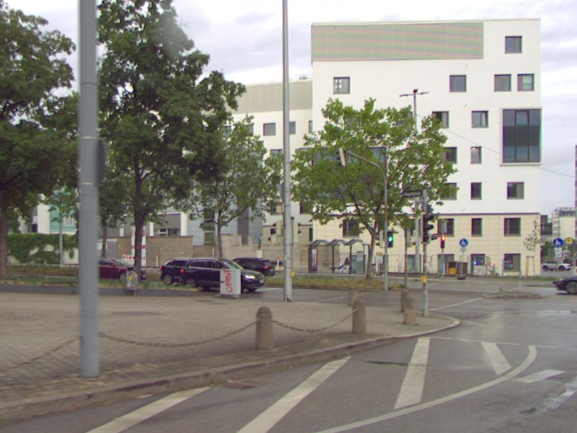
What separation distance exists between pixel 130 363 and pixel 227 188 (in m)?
32.1

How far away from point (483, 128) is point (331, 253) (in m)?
21.7

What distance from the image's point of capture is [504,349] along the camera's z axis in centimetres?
1302

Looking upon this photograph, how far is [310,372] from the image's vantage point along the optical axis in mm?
9471

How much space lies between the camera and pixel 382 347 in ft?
41.9

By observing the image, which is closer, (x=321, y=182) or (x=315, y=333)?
(x=315, y=333)

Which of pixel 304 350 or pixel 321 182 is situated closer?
pixel 304 350

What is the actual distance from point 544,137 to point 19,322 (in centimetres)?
7267

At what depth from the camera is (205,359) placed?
29.9 ft

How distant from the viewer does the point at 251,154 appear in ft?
137

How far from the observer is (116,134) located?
2671 cm

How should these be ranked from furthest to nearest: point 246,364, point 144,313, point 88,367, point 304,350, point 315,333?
point 144,313
point 315,333
point 304,350
point 246,364
point 88,367

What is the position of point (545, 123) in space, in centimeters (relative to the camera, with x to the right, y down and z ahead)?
(2644, -926, 7728)

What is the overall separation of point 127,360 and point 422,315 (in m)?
12.7

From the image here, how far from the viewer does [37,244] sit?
6072 cm

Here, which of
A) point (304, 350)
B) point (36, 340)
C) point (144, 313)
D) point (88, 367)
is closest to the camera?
point (88, 367)

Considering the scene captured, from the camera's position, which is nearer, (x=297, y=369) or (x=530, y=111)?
(x=297, y=369)

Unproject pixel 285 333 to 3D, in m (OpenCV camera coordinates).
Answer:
(-0.09, 2.19, 12.83)

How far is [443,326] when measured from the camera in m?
17.1

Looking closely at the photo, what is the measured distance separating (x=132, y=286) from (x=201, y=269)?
31.6 ft

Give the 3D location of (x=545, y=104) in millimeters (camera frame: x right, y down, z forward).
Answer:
(26380, -11129, 77213)

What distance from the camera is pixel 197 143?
77.2ft

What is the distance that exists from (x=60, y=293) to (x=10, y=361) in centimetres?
1380
